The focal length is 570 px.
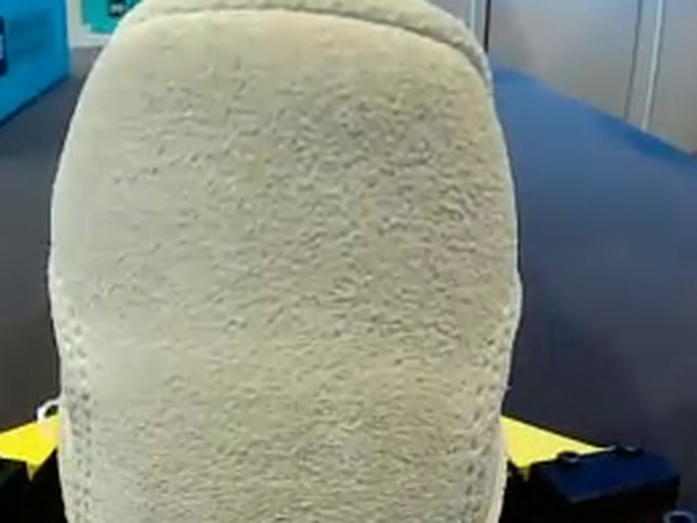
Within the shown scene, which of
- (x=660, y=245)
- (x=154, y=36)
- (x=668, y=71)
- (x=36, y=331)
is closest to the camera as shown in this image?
(x=154, y=36)

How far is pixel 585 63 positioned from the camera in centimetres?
220.6

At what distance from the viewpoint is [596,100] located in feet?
7.54

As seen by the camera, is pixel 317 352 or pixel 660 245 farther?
pixel 660 245

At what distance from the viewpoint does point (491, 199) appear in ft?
0.20

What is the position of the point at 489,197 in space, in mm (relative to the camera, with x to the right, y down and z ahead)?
(16, -7, 62)

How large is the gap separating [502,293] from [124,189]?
0.04 metres

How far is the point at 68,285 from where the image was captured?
59mm

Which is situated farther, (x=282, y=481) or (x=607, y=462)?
(x=607, y=462)

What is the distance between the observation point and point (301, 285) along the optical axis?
2.24 inches

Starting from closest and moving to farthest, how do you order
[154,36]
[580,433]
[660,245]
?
[154,36], [580,433], [660,245]

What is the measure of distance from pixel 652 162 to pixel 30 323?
0.47 m

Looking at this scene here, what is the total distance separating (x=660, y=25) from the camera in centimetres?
155.4

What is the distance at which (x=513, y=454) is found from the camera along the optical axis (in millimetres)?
86

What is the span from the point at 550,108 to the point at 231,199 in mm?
610

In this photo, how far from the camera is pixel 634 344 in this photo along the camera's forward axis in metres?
0.21

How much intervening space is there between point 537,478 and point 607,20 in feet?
8.33

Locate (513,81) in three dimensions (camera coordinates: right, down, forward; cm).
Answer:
(22.8, -23.7, 71.9)

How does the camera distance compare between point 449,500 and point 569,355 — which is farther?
point 569,355

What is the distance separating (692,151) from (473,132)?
3.01m

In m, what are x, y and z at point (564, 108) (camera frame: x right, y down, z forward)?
(0.249, -0.166, 0.595)

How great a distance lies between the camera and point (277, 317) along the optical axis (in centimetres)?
5.7

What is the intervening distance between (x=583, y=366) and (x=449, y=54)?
0.554 ft
